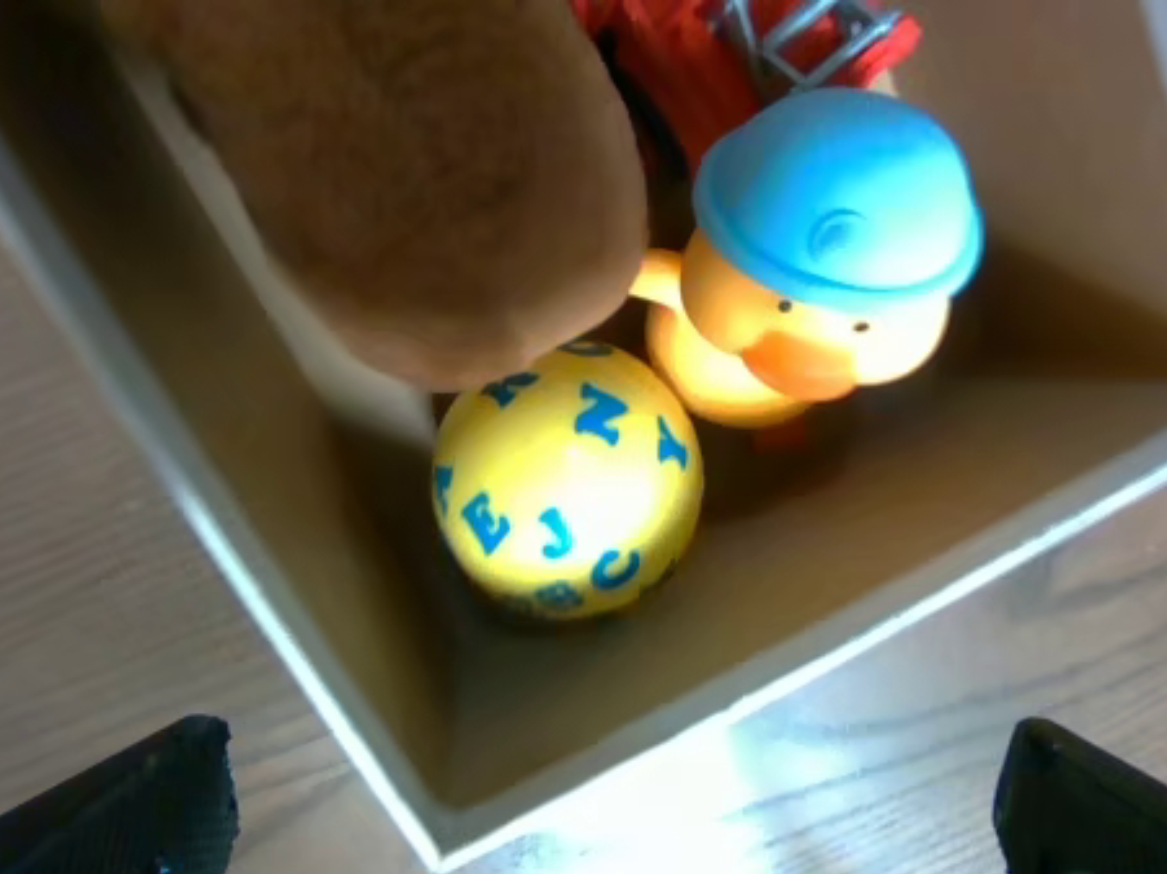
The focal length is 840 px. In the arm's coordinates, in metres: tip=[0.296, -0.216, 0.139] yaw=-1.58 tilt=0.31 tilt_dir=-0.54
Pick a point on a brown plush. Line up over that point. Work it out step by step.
Brown plush: pixel (410, 120)
Spot straight below the gripper: (533, 550)
Gap right in the picture ≈ -0.021 m
Gap up in the picture ≈ 0.079 m
Picture right, in the arm's axes = (cos(yaw), sin(yaw)) = (cos(-1.58), sin(-1.58)) = (-0.009, -1.000)
Picture up, in the arm's axes = (-sin(yaw), cos(yaw)) = (1.000, -0.009)
Move = gap right × picture right + gap up × picture up = -0.021 × (-0.009, -1.000) + 0.079 × (1.000, -0.009) = (0.079, 0.020) m
New position = tip + move = (0.296, -0.216) + (0.079, 0.020) = (0.375, -0.196) m
Distance to move = √(0.079² + 0.020²) = 0.081 m
Lined up to begin with (within 0.02 m)? 0.081 ≥ 0.02, so no
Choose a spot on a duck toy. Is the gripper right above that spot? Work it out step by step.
Duck toy: pixel (824, 267)
Spot straight below the gripper: (533, 550)
Gap right in the picture ≈ 0.046 m
Gap up in the picture ≈ 0.058 m
Picture right, in the arm's axes = (cos(yaw), sin(yaw)) = (cos(-1.58), sin(-1.58)) = (-0.009, -1.000)
Picture up, in the arm's axes = (-sin(yaw), cos(yaw)) = (1.000, -0.009)
Move = gap right × picture right + gap up × picture up = 0.046 × (-0.009, -1.000) + 0.058 × (1.000, -0.009) = (0.058, -0.047) m
New position = tip + move = (0.296, -0.216) + (0.058, -0.047) = (0.354, -0.263) m
Distance to move = √(0.058² + (-0.047)²) = 0.075 m
Lined up (within 0.02 m)? 0.075 ≥ 0.02, so no
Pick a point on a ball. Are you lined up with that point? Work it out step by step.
Ball: pixel (565, 466)
Spot straight below the gripper: (533, 550)
Gap right in the picture ≈ 0.007 m
Gap up in the picture ≈ 0.018 m
Picture right, in the arm's axes = (cos(yaw), sin(yaw)) = (cos(-1.58), sin(-1.58)) = (-0.009, -1.000)
Picture up, in the arm's axes = (-sin(yaw), cos(yaw)) = (1.000, -0.009)
Move = gap right × picture right + gap up × picture up = 0.007 × (-0.009, -1.000) + 0.018 × (1.000, -0.009) = (0.018, -0.007) m
New position = tip + move = (0.296, -0.216) + (0.018, -0.007) = (0.314, -0.223) m
Distance to move = √(0.018² + (-0.007)²) = 0.019 m
Lined up (within 0.02 m)? 0.019 < 0.02, so yes
